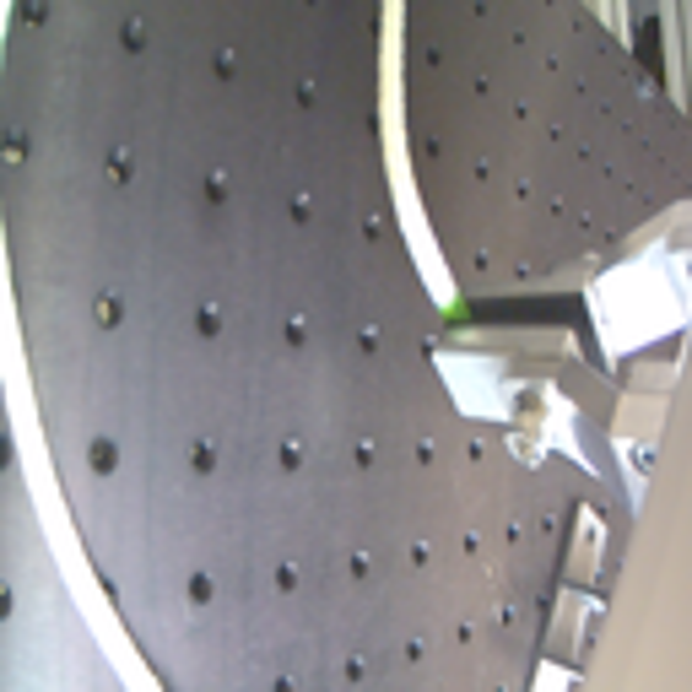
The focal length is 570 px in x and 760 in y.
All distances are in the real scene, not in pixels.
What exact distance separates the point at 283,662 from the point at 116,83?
0.120 m

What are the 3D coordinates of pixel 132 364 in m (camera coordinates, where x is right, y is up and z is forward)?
(-0.048, -0.003, 0.124)

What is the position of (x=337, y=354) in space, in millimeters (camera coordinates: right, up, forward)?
(-1, -2, 159)

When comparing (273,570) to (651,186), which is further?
(651,186)

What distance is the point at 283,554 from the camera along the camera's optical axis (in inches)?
5.81

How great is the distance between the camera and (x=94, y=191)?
0.389 feet

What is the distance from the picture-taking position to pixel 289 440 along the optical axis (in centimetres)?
14.9

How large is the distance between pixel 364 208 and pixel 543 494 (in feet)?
0.398

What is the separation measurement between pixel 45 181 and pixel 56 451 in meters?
0.045

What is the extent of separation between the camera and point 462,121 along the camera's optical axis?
0.192m

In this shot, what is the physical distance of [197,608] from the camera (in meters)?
0.132

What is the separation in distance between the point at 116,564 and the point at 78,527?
11mm

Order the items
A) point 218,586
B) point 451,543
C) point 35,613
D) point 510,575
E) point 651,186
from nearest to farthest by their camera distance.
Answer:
point 35,613 → point 218,586 → point 451,543 → point 510,575 → point 651,186

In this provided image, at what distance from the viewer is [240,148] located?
0.141 metres

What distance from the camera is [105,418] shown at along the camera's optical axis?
0.394ft

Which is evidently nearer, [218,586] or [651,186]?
[218,586]

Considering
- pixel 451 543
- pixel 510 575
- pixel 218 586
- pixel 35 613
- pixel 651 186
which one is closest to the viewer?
pixel 35 613

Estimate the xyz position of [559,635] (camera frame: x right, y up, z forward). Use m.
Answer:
(0.096, -0.096, 0.225)

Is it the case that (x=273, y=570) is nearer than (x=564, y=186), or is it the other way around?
(x=273, y=570)

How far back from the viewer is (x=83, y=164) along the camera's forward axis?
0.384 ft

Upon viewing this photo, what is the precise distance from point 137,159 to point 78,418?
4.7cm

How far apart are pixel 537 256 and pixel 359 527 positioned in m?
0.114

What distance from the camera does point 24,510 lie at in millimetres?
108
